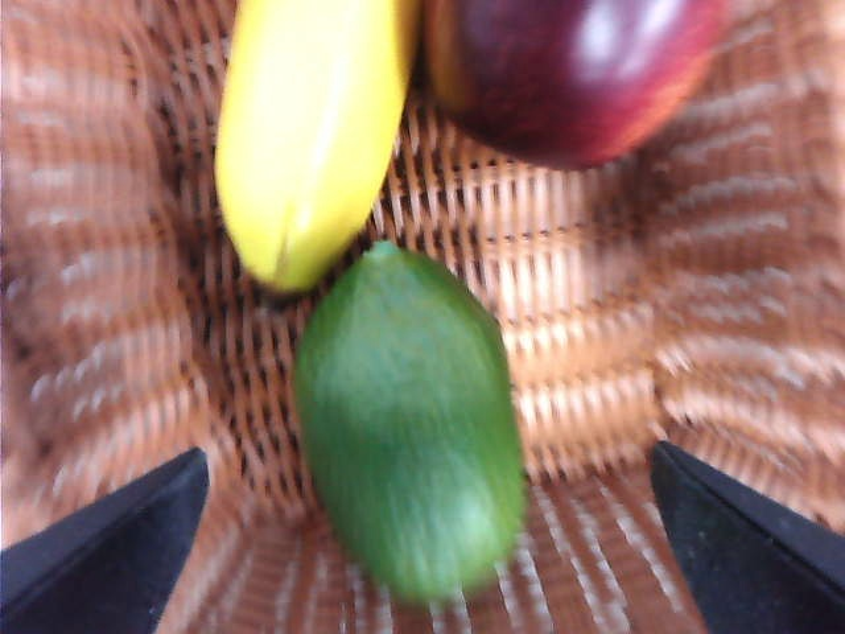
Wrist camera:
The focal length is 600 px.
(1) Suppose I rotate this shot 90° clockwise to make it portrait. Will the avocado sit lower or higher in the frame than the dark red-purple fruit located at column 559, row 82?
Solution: higher
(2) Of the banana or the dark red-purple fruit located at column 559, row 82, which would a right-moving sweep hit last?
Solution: the dark red-purple fruit
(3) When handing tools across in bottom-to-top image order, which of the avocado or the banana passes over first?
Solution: the avocado
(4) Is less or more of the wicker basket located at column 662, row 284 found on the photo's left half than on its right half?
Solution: less
